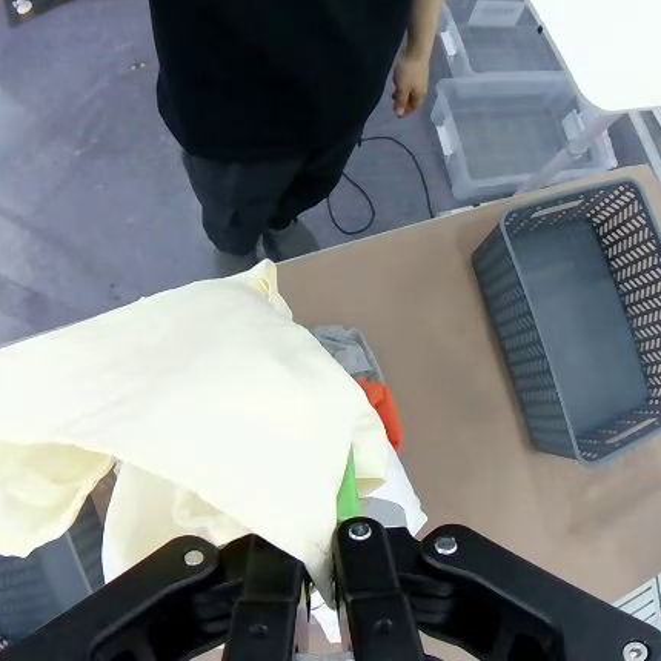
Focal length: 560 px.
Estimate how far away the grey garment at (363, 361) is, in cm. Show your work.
Actual size ≈ 9.3 cm
Opposite edges: (328, 326), (383, 380)
Apparent size = √((383 - 328)² + (380 - 326)²) = 77 px
Distance = focal length × actual size / apparent size = 560 × 9.3 / 77 = 67.6 cm
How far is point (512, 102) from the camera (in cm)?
170.4
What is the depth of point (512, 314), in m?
0.61
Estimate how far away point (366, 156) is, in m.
1.68
